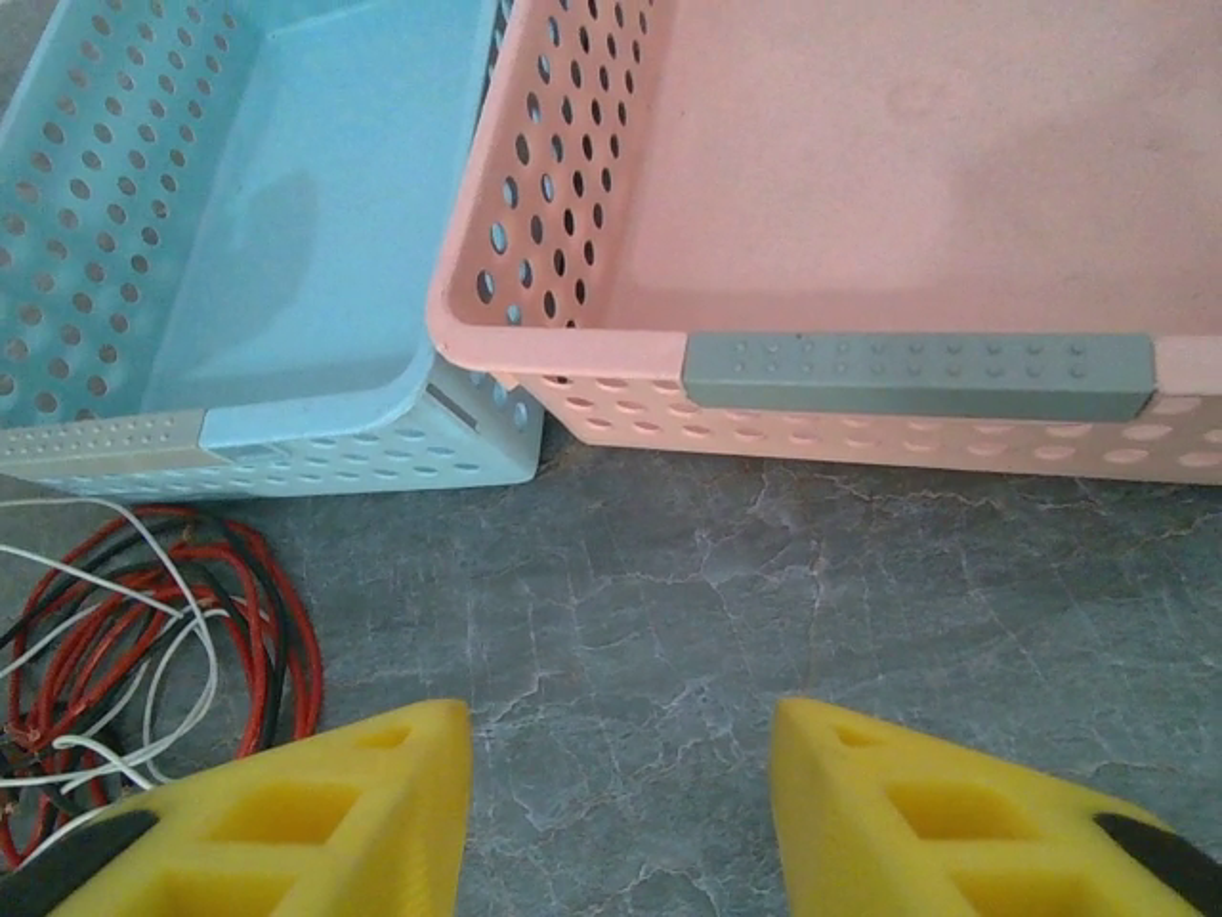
> From this photo, how wide is the grey strip at (1007, 377)? No need to be exact.
about 15 mm
> what is distance of the pink basket at (833, 230) to the camera
No need to be exact.
about 242 mm
> If you measured the grey strip at (1007, 377) with a tape, what would you get along its longest side? No need to be exact.
about 79 mm
> Judging from the image, how far is the pink basket at (833, 230) from the blue basket at (231, 172)? No need to be exact.
about 283 mm
